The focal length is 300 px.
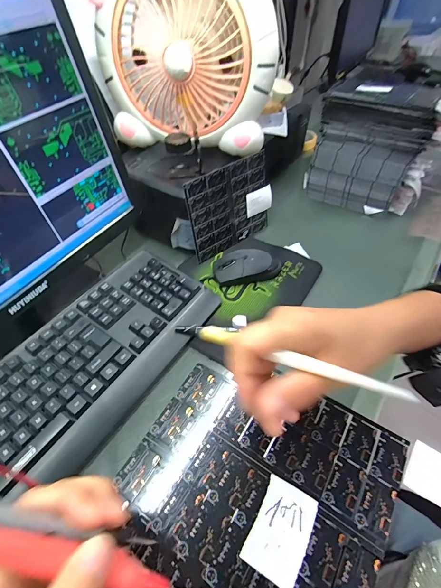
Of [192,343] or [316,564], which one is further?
[192,343]

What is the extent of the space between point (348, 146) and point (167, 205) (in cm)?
35.3

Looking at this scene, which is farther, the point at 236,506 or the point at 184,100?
the point at 184,100

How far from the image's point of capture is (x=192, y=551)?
206 millimetres

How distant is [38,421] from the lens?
324 millimetres

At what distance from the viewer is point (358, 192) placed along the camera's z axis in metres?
0.60

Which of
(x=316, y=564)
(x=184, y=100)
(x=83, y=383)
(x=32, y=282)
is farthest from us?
(x=184, y=100)

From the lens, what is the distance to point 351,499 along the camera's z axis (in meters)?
0.22

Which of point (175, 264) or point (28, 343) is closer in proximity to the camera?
point (28, 343)

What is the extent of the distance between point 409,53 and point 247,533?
74.57 inches

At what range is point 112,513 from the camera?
0.541 ft

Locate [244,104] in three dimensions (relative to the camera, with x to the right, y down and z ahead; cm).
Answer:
(3.5, -28.1, 44.7)

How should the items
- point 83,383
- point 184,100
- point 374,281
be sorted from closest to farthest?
point 83,383
point 184,100
point 374,281

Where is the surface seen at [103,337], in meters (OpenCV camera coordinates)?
(-0.153, 0.056, 0.389)

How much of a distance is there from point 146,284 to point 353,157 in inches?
17.68

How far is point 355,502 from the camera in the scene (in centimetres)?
22.3

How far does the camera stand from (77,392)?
0.34m

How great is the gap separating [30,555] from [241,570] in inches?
5.25

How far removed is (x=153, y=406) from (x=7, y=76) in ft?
1.25

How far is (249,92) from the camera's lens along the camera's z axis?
17.07 inches

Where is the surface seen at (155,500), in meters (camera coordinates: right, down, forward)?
(-0.049, 0.158, 0.227)

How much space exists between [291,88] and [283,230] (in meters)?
0.32

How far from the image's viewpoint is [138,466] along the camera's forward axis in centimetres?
24.6
